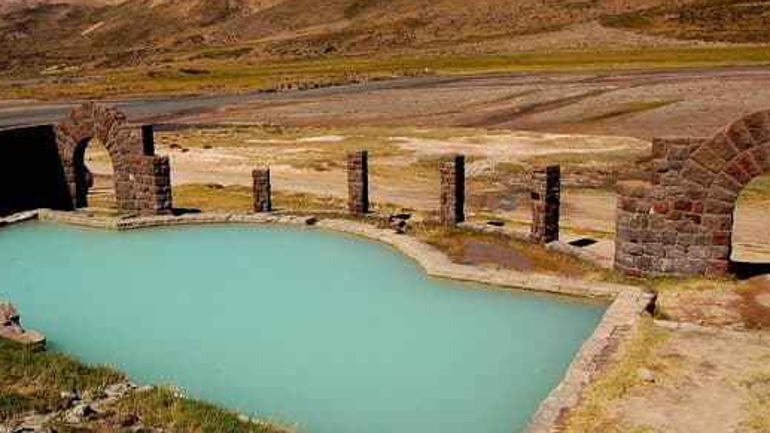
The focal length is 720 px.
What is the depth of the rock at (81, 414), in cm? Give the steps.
Edges: (67, 420), (93, 408)
Physical span ≈ 37.2 cm
Span in the image = √((93 - 67)² + (420 - 408)²) = 29 px
Depth = focal length × physical span / span in the image = 720 × 37.2 / 29 = 923.6 cm
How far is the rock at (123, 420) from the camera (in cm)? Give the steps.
Edges: (109, 422), (138, 418)
Physical span ≈ 36.0 cm
Span in the image = √((138 - 109)² + (422 - 418)²) = 29 px
Depth = focal length × physical span / span in the image = 720 × 36.0 / 29 = 893.8 cm
